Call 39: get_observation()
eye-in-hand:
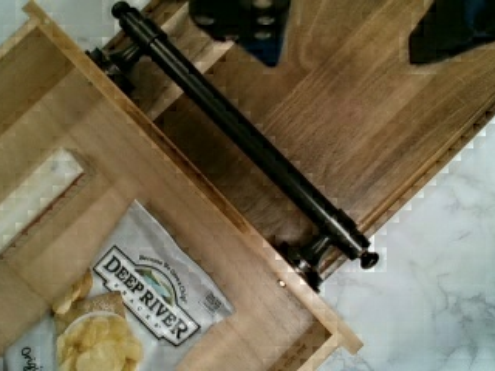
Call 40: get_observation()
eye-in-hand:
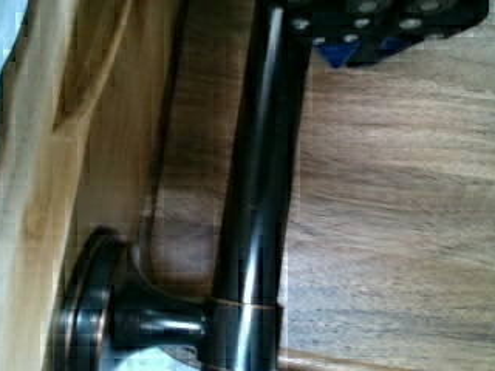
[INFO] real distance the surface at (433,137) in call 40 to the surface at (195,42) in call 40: 0.124 metres
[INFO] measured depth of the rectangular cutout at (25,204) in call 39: 0.409 metres
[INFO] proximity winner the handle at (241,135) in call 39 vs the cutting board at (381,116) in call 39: The handle
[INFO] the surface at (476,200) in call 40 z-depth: 0.225 metres
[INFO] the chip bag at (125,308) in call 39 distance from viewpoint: 0.395 metres
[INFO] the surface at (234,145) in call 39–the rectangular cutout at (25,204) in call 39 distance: 0.190 metres
